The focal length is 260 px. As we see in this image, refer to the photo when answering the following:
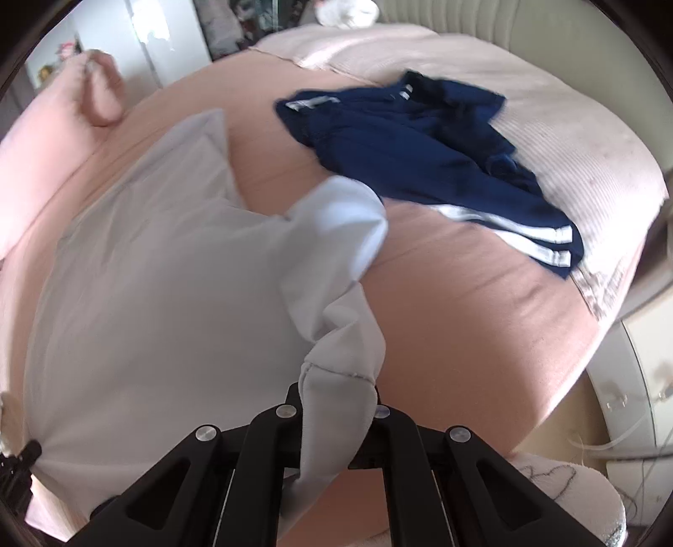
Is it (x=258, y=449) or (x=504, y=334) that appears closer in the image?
(x=258, y=449)

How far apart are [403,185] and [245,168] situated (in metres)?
0.181

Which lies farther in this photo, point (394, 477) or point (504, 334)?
point (504, 334)

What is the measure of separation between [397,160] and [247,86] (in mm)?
459

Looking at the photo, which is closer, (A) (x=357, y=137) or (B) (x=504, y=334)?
(B) (x=504, y=334)

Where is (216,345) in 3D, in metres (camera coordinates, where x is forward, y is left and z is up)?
(0.145, 0.073, -0.032)

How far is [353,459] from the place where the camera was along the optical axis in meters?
0.068

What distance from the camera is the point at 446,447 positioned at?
0.063m

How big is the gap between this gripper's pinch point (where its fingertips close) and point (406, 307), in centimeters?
5.5

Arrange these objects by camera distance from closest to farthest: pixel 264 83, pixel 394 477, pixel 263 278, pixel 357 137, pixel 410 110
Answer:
pixel 394 477 → pixel 263 278 → pixel 357 137 → pixel 410 110 → pixel 264 83

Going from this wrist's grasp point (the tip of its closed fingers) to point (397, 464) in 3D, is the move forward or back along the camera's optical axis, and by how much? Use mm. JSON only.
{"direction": "back", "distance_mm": 75}

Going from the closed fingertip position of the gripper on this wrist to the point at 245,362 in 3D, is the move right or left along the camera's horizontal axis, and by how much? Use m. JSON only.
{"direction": "left", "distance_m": 0.054}

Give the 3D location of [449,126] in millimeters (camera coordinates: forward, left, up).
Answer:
(214, -116, 172)

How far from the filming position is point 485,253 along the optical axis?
0.163m

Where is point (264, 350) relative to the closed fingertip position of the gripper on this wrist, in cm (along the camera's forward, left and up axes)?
(1.2, 4.2, 0.4)

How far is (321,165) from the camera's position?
22.4 cm

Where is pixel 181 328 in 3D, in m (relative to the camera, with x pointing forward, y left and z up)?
(0.151, 0.103, -0.024)

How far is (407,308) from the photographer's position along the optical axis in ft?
0.504

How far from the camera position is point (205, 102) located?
0.410 metres

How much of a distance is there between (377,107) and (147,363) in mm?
352

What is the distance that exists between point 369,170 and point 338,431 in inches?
7.48

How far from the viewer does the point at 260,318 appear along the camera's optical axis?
0.148 meters

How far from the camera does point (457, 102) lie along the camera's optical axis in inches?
8.59

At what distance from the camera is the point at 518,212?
156mm

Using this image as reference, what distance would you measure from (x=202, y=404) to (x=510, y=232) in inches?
9.47

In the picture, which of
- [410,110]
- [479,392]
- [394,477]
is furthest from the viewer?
[410,110]

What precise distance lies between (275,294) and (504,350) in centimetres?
14.4
